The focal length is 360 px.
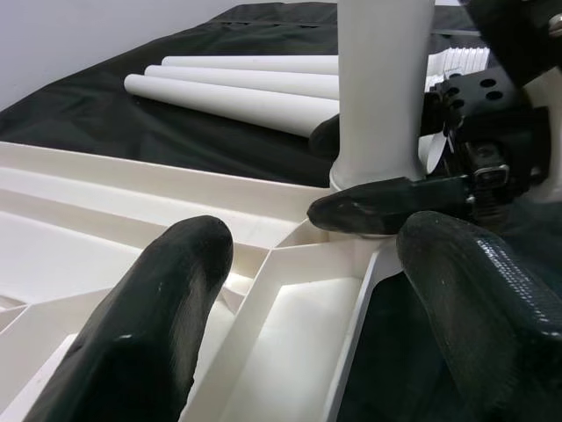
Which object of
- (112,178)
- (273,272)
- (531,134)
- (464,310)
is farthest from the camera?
(112,178)

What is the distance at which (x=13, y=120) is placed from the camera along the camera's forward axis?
47.2 cm

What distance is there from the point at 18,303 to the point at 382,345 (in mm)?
222

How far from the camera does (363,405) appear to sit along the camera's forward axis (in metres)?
0.160

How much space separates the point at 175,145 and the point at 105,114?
0.155 m

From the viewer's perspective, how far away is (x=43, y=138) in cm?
42.1

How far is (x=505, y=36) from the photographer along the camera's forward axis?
112 millimetres

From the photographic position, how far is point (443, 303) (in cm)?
7.9

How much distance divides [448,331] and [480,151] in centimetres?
9.1

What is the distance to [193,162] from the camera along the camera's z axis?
0.331 meters

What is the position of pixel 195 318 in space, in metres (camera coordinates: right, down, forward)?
(-0.019, 0.023, 0.073)

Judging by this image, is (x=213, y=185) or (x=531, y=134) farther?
(x=213, y=185)

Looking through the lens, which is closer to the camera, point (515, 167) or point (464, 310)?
point (464, 310)

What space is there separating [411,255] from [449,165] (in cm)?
8.1

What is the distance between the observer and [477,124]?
0.138 meters

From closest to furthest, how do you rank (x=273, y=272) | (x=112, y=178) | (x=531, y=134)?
(x=531, y=134)
(x=273, y=272)
(x=112, y=178)

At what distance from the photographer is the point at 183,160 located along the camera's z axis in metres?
0.336

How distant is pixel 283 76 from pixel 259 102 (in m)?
0.057

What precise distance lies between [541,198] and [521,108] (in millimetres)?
42

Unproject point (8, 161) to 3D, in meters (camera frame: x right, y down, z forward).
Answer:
(-0.284, -0.047, 0.361)

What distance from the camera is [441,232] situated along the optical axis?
8.1 cm

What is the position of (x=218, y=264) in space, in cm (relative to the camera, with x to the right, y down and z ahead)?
(-1.8, 1.5, 9.3)

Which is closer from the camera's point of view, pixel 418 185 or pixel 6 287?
pixel 418 185
